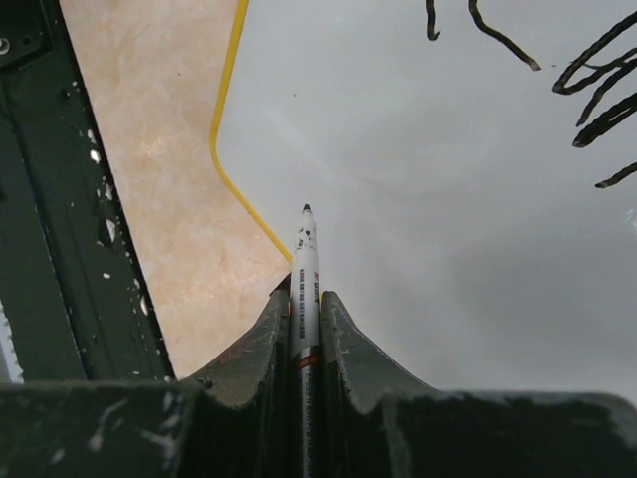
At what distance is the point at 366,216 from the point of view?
0.22 meters

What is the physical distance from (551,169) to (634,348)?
0.245 feet

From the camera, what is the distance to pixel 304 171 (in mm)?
238

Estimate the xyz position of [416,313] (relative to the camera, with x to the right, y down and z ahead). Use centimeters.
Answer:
(5.2, 3.9, 22.8)

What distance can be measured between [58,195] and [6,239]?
0.06 meters

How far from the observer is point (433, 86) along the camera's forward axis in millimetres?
165

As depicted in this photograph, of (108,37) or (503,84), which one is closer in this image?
(503,84)

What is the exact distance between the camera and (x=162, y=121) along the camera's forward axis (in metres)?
0.34

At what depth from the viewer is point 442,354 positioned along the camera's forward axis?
22.9 centimetres

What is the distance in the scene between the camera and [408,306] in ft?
0.76

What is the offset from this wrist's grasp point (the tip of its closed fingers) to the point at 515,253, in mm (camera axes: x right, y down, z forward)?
(83, -16, 25)

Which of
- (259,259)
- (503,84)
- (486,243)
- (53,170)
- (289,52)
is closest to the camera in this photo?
(503,84)

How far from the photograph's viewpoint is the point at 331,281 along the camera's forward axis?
26.7 centimetres

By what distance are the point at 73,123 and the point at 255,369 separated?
0.35 m

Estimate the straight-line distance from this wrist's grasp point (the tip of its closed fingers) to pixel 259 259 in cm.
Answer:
17.3

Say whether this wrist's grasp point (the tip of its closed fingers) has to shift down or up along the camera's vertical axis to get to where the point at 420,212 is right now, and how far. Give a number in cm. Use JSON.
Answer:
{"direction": "up", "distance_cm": 3.4}

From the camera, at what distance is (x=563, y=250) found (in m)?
0.16

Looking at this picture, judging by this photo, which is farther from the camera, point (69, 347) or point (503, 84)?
point (69, 347)

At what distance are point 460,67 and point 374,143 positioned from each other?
0.172ft

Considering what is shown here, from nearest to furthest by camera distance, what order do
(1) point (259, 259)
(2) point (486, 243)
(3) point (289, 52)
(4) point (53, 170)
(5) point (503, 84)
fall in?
1. (5) point (503, 84)
2. (2) point (486, 243)
3. (3) point (289, 52)
4. (1) point (259, 259)
5. (4) point (53, 170)

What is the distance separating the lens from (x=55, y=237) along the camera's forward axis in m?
0.34

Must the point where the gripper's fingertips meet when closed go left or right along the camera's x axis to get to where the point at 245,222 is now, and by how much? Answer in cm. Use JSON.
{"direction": "left", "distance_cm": 5.1}

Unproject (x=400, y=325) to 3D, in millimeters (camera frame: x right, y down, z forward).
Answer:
(46, 48, 242)

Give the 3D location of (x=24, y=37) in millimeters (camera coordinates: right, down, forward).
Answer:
(-240, -165, 350)

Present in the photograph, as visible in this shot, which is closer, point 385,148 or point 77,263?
point 385,148

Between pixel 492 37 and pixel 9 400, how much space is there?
6.27 inches

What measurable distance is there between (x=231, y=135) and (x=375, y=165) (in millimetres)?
108
